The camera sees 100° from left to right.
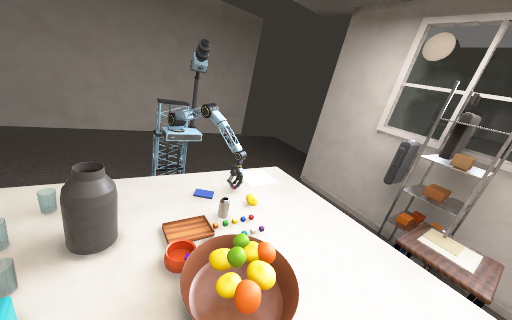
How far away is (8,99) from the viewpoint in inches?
150.76

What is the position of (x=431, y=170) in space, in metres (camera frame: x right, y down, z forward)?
(2.292, 0.137, 2.815)

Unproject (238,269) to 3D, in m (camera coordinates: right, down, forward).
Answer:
(-0.092, 0.573, 1.128)

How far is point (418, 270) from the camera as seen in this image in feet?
4.712

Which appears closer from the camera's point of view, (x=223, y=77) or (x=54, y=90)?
(x=54, y=90)

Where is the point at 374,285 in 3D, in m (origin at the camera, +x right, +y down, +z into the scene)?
(0.680, 0.720, 1.236)

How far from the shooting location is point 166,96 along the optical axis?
5250 millimetres

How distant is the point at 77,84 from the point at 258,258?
5.192 meters

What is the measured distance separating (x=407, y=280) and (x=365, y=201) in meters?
2.366

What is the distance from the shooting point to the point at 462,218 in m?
2.405

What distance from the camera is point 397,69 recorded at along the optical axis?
10.112 ft

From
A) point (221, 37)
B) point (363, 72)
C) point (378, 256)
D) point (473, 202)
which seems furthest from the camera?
point (221, 37)

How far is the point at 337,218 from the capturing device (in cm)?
182.3

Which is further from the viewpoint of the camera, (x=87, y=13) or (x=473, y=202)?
(x=87, y=13)

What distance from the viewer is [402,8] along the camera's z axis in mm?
3002

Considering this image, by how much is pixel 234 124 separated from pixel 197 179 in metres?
4.905

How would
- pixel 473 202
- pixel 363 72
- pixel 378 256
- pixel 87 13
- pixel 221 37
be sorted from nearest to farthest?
1. pixel 378 256
2. pixel 473 202
3. pixel 363 72
4. pixel 87 13
5. pixel 221 37

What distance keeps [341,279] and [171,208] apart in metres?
1.149

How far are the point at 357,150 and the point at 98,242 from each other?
3599 mm

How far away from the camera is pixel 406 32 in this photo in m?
2.976

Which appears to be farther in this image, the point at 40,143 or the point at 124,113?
the point at 124,113

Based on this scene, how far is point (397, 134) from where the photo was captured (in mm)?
3081

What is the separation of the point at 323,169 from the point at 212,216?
3125mm
